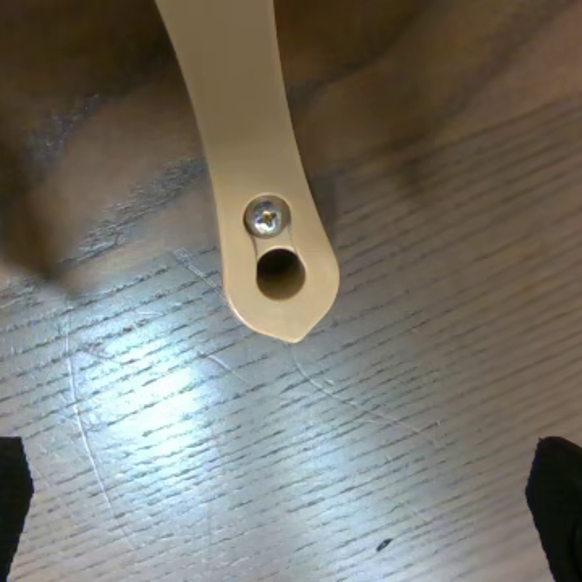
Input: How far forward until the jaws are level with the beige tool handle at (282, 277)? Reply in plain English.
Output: Measured along the approach axis, the fingertips are short of the beige tool handle at (282, 277) by 33 mm.
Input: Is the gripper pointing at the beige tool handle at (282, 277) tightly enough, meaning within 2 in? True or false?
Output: True.
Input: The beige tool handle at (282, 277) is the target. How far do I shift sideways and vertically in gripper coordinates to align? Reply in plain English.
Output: To line the gripper up with the beige tool handle at (282, 277) in its own frame, it should move 1 mm to the right and 26 mm up.
